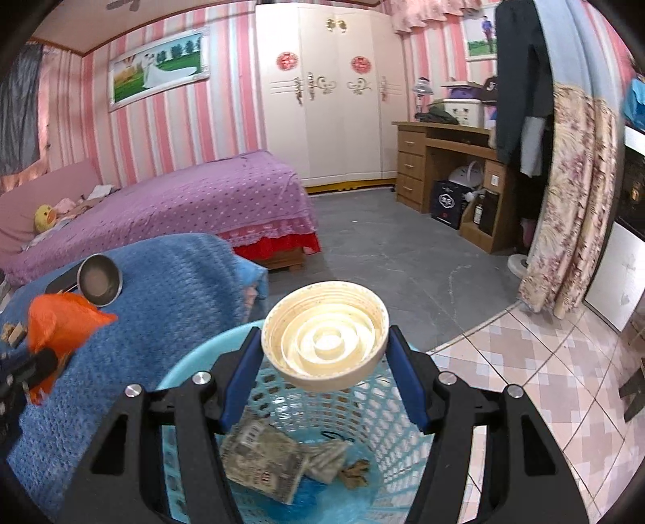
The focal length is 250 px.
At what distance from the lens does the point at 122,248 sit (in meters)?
0.405

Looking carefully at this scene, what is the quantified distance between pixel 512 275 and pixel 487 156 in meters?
0.676

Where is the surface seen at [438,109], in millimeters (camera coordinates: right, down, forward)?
(915, -1229, 1530)

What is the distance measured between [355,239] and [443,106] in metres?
1.395

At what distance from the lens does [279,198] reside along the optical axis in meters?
0.980

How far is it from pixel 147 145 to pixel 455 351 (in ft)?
10.855

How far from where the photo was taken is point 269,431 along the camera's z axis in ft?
0.838

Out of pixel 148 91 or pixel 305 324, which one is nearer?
pixel 305 324

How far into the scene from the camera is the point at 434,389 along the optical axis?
0.071 metres

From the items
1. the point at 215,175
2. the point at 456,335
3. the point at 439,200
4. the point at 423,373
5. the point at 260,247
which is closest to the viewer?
the point at 423,373

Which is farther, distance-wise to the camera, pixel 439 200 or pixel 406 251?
pixel 439 200

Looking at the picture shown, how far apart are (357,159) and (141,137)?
2522 mm

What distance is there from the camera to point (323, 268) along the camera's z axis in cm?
126.2

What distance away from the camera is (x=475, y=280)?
3.479 ft

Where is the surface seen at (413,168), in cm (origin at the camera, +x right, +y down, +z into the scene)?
(72.2, -77.5, 180.2)

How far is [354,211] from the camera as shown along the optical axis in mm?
1948

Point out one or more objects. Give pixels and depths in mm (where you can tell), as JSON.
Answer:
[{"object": "basket", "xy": [290, 407], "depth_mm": 288}, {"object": "orange wrapper", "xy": [60, 322]}, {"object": "cream round plastic lid", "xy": [326, 343], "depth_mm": 111}]

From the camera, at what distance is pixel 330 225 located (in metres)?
1.746
